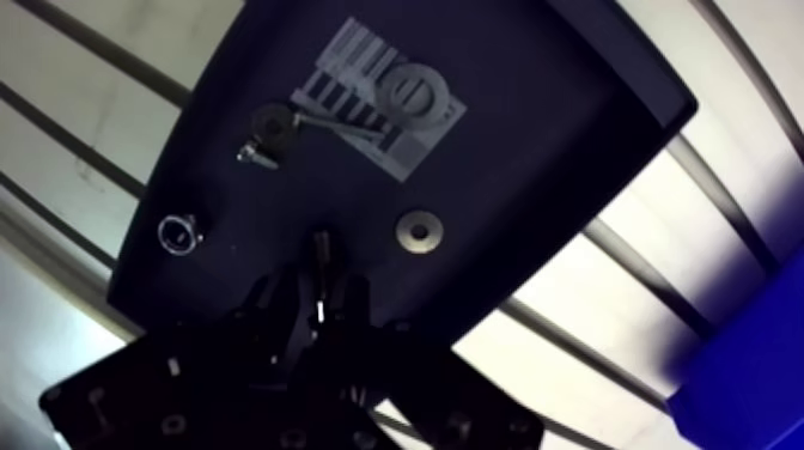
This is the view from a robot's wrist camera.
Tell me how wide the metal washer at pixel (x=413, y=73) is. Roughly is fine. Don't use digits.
One inch
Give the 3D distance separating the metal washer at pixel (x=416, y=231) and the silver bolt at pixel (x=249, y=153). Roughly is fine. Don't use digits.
Three inches
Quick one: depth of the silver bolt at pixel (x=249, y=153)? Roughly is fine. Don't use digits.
Six inches
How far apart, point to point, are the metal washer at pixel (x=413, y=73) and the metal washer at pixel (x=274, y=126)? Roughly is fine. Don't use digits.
Two inches
